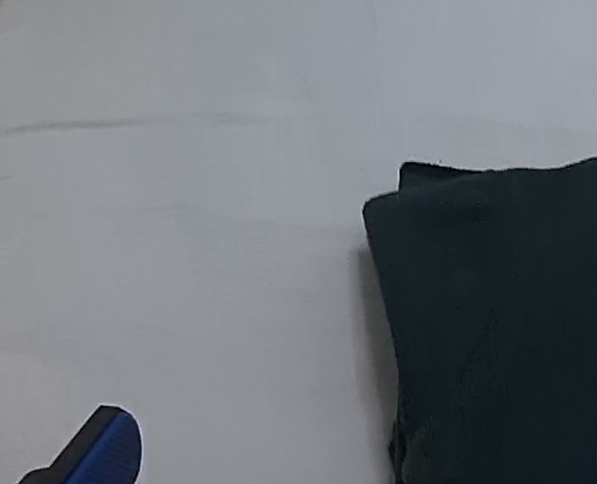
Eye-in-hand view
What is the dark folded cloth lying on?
The dark folded cloth is lying on a pale, slightly creased surface.
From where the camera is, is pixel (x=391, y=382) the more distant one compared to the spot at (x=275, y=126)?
no
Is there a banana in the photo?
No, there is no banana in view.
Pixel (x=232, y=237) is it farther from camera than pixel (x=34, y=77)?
no
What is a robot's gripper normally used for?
A gripper is normally used for picking up and holding objects.
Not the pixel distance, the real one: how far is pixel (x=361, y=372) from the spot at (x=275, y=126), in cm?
20.9 cm
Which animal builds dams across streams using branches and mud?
The beaver.
